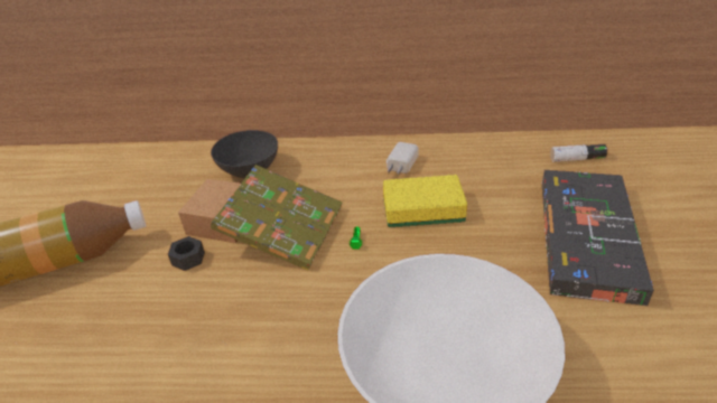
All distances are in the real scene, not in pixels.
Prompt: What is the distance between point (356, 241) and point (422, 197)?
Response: About 9.1 centimetres.

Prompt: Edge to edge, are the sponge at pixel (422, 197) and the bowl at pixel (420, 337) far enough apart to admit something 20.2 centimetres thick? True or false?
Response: False.

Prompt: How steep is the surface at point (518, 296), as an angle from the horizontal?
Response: About 58 degrees.

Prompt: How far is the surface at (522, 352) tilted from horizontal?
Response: About 40 degrees.

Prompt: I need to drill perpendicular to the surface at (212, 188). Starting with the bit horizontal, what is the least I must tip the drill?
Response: About 90 degrees.

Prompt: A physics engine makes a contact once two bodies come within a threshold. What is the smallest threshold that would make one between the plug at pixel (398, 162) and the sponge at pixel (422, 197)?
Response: About 3.0 centimetres.

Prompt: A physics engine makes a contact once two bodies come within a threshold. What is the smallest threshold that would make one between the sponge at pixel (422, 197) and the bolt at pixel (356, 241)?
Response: About 3.0 centimetres.

